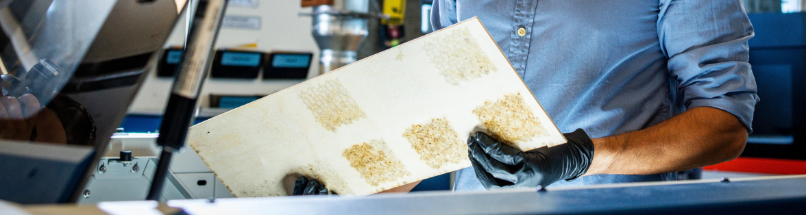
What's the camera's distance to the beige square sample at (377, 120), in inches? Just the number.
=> 36
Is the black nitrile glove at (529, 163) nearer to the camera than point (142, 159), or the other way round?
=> black nitrile glove at (529, 163)
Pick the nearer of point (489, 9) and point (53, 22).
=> point (53, 22)
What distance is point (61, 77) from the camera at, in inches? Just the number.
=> 24
